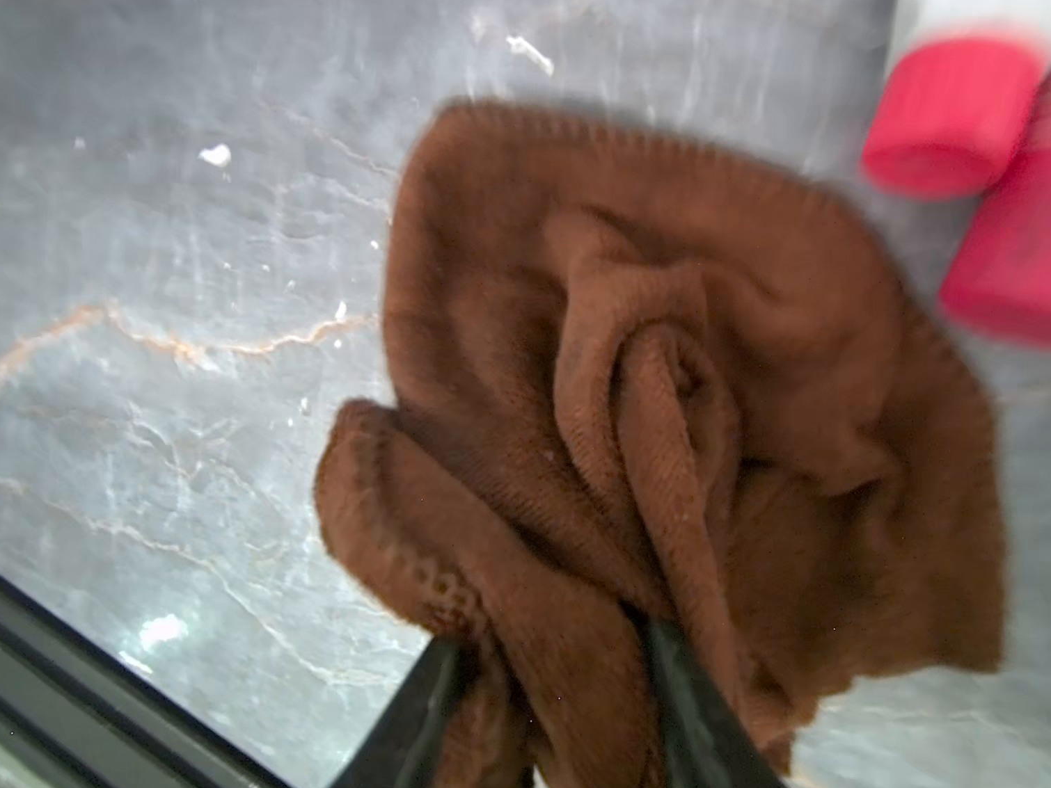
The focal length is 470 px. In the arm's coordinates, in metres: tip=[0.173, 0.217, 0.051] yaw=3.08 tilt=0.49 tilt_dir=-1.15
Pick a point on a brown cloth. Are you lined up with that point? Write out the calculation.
Brown cloth: pixel (634, 451)
Spot straight below the gripper: (599, 551)
Gap right in the image ≈ 0.015 m
Gap up in the image ≈ 0.037 m
Image right, in the arm's axes = (cos(yaw), sin(yaw)) = (cos(3.08), sin(3.08)) = (-0.998, 0.062)
Image up, in the arm's axes = (-sin(yaw), cos(yaw)) = (-0.062, -0.998)
Move = gap right × image right + gap up × image up = 0.015 × (-0.998, 0.062) + 0.037 × (-0.062, -0.998) = (-0.017, -0.036) m
New position = tip + move = (0.173, 0.217) + (-0.017, -0.036) = (0.156, 0.181) m
Length of the move = √((-0.017)² + (-0.036)²) = 0.040 m
Lined up (within 0.02 m)? 0.040 ≥ 0.02, so no
